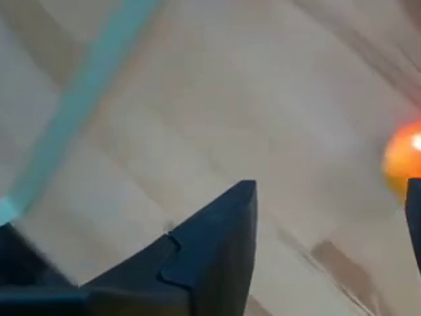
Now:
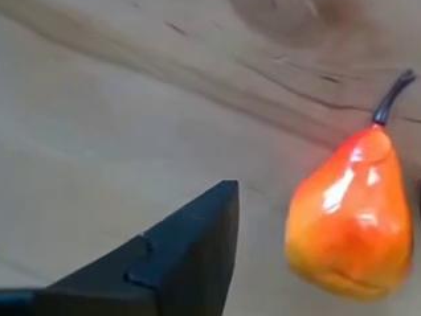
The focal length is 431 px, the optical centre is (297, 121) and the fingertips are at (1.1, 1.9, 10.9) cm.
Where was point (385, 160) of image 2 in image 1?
out of view
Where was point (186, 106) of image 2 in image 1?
[338, 55]
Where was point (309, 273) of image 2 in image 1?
[398, 180]
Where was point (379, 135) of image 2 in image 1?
out of view
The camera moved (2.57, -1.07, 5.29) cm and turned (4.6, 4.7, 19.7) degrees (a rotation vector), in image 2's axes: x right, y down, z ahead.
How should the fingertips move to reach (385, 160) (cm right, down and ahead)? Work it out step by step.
Match in image 1: out of view, so can't triangulate
Depth by eye ≈ 9.4 cm
Right of the camera = (x − centre x) × depth / focal length = (385 − 297) × 9.4 / 431 = 1.9 cm
Down from the camera = (y − centre y) × depth / focal length = (160 − 121) × 9.4 / 431 = 0.9 cm
Offset = (right, down, depth) − fingertips = (1.9, 0.9, 9.4) − (1.1, 1.9, 10.9) = (0.8, -1.0, -1.5) cm
Between the fingers? maybe
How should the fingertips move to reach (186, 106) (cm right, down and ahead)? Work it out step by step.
Match in image 1: (338, 55)
Lens distortion: small
Corrected for the turn = (338, 55) rotated by (-4.6, -4.7, -19.7) degrees = (285, 86)
Parallax in x = 285 − 186 = 99 px
Pixels from centre = 285 − 297 = -12 px
Depth = (focal length × move right − pixels from centre × move ahead) / parallax = (431 × 2.57 − (-12) × 5.29) / 99 = (1107.67 − (-63.48)) / 99 = 1171.15 / 99 = 11.8 cm
Right of the camera = (x − centre x) × depth / focal length = (186 − 297) × 11.8 / 431 = -3.0 cm
Down from the camera = (y − centre y) × depth / focal length = (106 − 121) × 11.8 / 431 = -0.4 cm
Offset = (right, down, depth) − fingertips = (-3.0, -0.4, 11.8) − (1.1, 1.9, 10.9) = (-4.1, -2.3, 0.9) cm
Between the fingers? no
